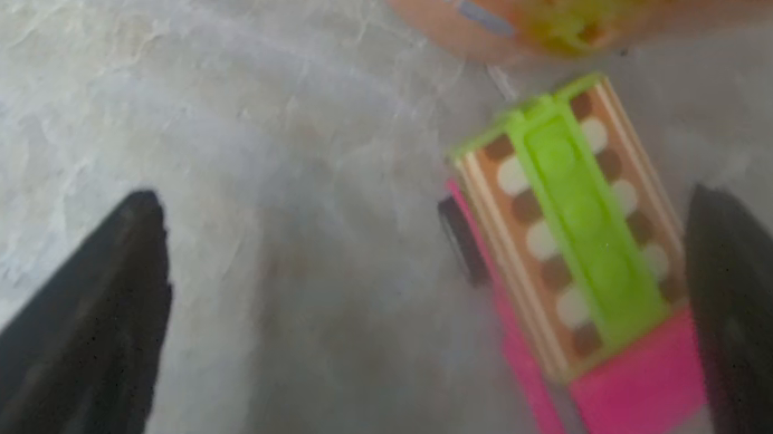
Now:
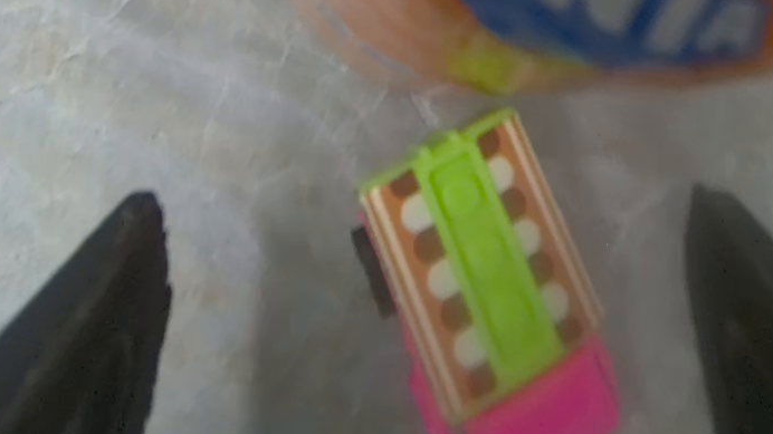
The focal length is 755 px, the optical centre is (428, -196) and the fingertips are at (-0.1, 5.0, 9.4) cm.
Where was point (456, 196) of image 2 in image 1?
[551, 158]
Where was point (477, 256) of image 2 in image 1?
[575, 217]
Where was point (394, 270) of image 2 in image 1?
[493, 233]
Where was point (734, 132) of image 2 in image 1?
out of view
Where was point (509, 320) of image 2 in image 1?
[611, 280]
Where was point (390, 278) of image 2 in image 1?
[487, 242]
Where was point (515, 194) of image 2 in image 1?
[610, 155]
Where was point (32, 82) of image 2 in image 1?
[118, 63]
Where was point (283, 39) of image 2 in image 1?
[359, 17]
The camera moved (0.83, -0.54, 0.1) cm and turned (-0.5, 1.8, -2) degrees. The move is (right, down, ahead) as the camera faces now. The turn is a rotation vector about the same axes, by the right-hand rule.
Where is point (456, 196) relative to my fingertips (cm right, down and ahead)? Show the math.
Same point in image 1: (551, 158)
Lens distortion: small
With the camera's turn undone = (551, 158) rotated by (0.5, -1.8, 2) degrees = (514, 152)
Parallax in x = 514 − 456 = 58 px
Pixels from centre = 514 − 428 = 86 px
Depth = (focal length × move right − pixels from centre × move ahead) ÷ parallax = (755 × 0.83 − 86 × 0.1) ÷ 58 = (626.65 − 8.6) ÷ 58 = 618.05 ÷ 58 = 10.7 cm
Right of the camera ≈ 0.4 cm
Down from the camera ≈ 5.2 cm
From the fingertips = (right, down, depth) − fingertips = (0.4, 5.2, 10.7) − (-0.1, 5.0, 9.4) = (0.5, 0.2, 1.3) cm
Between the fingers? maybe
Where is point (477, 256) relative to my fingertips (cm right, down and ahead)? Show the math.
Same point in image 1: (575, 217)
Lens distortion: small
With the camera's turn undone = (575, 217) rotated by (0.5, -1.8, 2) degrees = (536, 211)
Parallax in x = 536 − 477 = 59 px
Pixels from centre = 536 − 428 = 108 px
Depth = (focal length × move right − pixels from centre × move ahead) ÷ parallax = (755 × 0.83 − 108 × 0.1) ÷ 59 = (626.65 − 10.8) ÷ 59 = 615.85 ÷ 59 = 10.4 cm
Right of the camera ≈ 0.7 cm
Down from the camera ≈ 5.9 cm
From the fingertips = (right, down, depth) − fingertips = (0.7, 5.9, 10.4) − (-0.1, 5.0, 9.4) = (0.8, 0.9, 1.0) cm
Between the fingers? maybe
